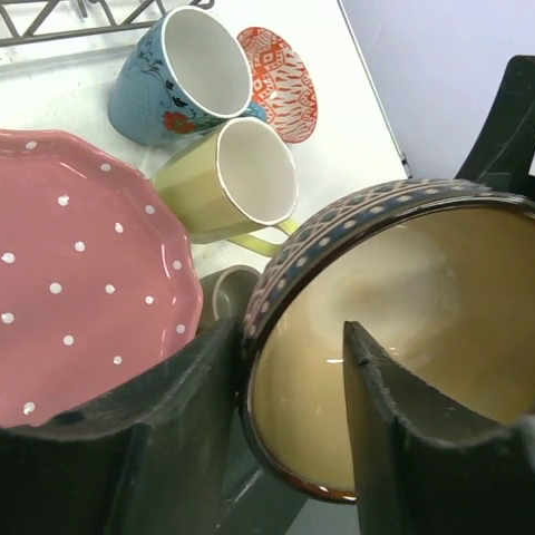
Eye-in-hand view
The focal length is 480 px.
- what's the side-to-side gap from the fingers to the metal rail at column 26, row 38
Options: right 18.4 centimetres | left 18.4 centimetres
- left 18.4 centimetres
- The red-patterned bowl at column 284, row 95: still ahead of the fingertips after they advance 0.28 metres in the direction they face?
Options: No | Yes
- Yes
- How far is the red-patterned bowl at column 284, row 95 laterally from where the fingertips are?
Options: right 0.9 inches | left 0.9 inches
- left 0.9 inches
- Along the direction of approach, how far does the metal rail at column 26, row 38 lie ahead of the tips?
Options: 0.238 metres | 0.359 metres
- 0.238 metres
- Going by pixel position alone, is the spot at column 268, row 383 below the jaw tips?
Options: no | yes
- yes
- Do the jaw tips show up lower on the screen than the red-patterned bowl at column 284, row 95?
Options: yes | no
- yes
